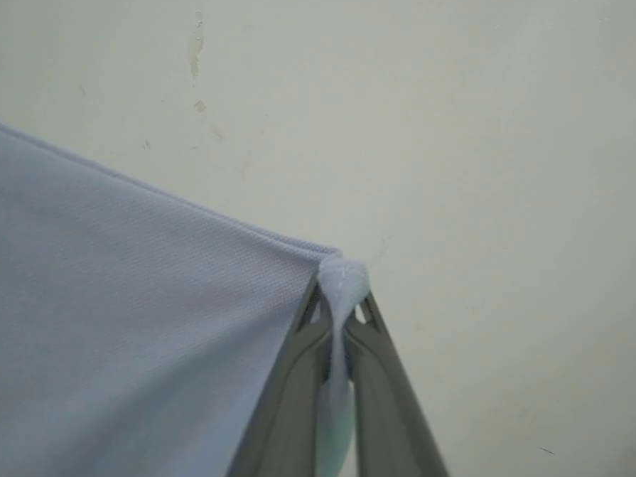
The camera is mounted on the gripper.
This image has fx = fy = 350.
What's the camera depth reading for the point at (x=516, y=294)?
Approximately 20.7 in.
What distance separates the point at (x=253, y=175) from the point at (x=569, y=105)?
Approximately 18.7 in.
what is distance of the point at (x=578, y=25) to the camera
Approximately 18.1 in.
